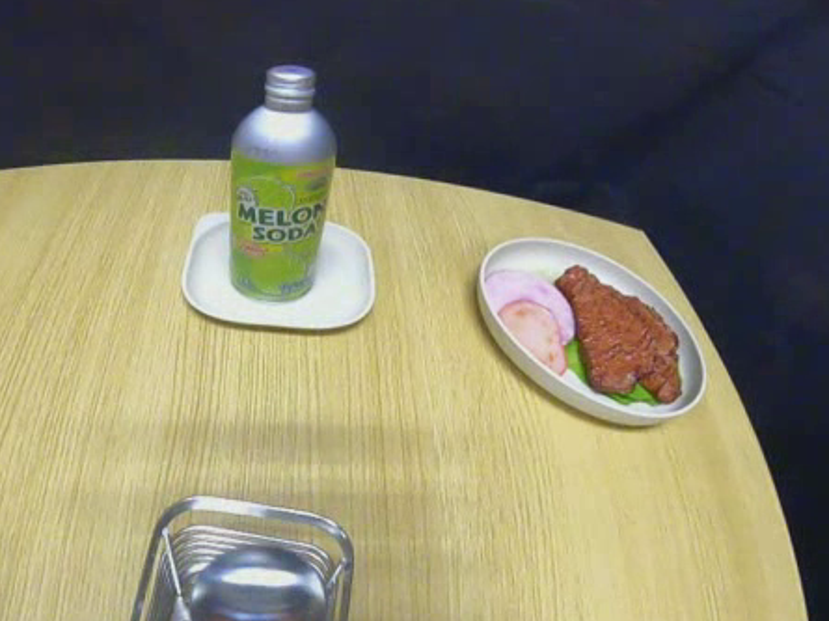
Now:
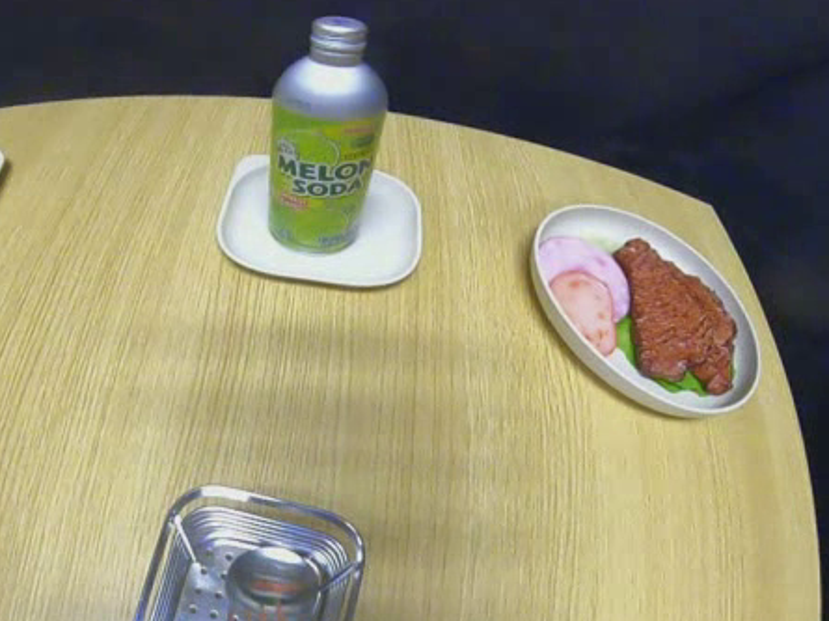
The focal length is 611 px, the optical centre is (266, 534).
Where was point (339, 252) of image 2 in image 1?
[299, 299]
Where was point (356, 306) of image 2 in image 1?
[318, 348]
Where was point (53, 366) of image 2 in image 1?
[29, 415]
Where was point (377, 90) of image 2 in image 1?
[327, 136]
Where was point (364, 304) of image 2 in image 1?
[325, 346]
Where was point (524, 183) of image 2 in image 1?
[465, 225]
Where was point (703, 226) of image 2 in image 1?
[636, 250]
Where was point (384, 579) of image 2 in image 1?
[371, 597]
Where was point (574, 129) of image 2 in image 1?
[508, 173]
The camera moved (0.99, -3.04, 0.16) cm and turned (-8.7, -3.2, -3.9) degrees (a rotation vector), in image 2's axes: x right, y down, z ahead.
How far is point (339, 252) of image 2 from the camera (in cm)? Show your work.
Same point in image 1: (299, 299)
Lens distortion: too large to triangulate
Depth ≈ 35.7 cm
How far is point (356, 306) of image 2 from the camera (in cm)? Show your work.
Same point in image 1: (318, 348)
Lens distortion: too large to triangulate
Depth ≈ 35.1 cm
